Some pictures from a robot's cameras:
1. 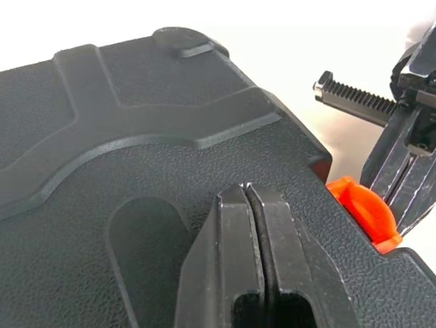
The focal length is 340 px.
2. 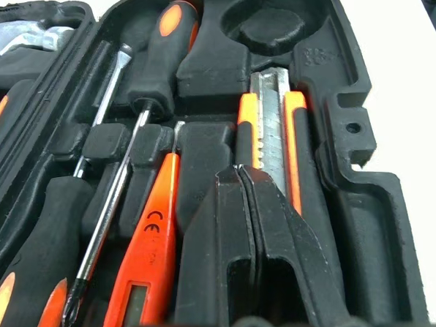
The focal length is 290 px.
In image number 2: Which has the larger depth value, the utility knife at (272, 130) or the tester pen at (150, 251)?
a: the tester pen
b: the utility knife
b
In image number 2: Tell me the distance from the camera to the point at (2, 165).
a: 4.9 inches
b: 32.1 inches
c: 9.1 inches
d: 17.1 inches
a
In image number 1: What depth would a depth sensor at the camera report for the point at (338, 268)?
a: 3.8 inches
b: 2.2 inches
a
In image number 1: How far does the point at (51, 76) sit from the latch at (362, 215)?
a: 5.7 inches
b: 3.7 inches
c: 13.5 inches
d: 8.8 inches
a
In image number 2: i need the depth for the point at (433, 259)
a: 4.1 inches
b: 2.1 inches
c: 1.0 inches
a
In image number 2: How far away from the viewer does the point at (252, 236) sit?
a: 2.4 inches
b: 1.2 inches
a
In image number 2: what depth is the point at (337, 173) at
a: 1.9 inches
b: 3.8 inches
b
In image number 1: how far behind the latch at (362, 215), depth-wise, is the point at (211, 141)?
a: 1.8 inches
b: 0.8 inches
b
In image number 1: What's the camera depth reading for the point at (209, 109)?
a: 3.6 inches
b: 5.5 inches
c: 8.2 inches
b
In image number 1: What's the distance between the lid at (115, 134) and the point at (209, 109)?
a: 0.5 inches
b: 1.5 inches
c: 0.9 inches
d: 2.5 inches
b
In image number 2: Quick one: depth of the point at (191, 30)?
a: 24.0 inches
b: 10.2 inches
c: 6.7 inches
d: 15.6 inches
c
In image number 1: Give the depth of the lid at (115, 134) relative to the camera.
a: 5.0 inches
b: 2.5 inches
a
